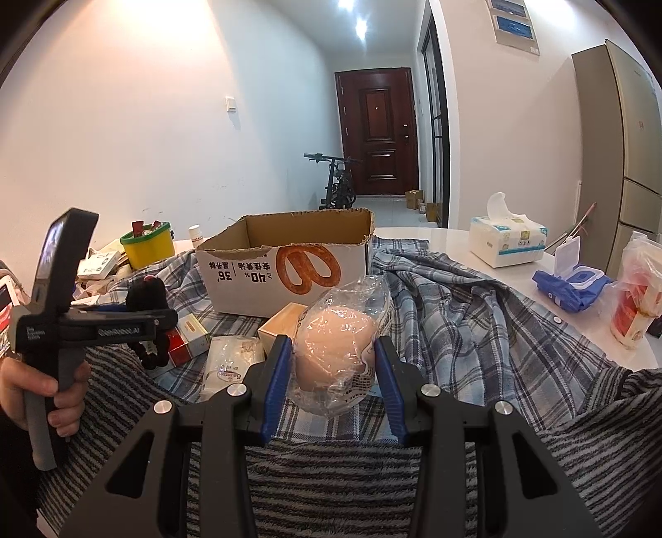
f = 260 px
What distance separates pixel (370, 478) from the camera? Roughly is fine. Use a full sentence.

From where the picture was taken, pixel (370, 478) is about 11 centimetres away.

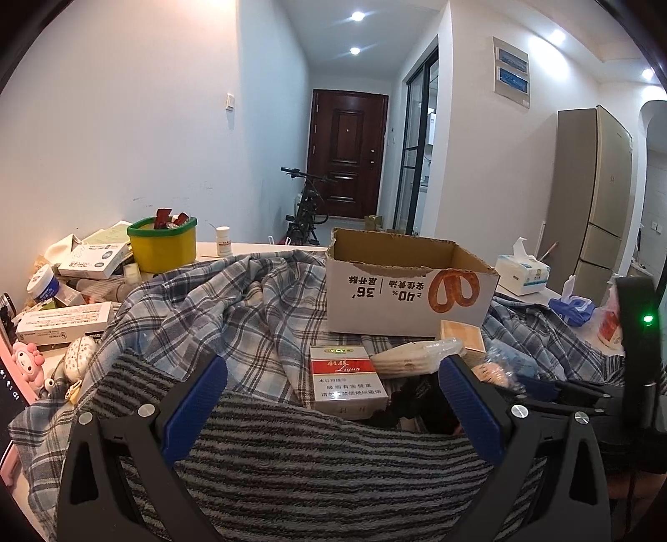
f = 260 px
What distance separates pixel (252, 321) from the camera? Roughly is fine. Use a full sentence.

From where the picture was taken, pixel (252, 321) is about 29 centimetres away.

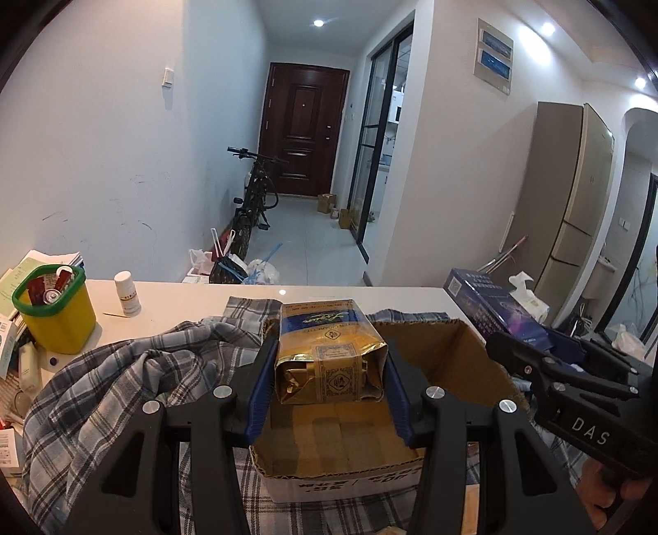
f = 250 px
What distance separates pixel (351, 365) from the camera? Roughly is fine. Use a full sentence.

From where the picture was taken, pixel (351, 365) is about 9 centimetres away.

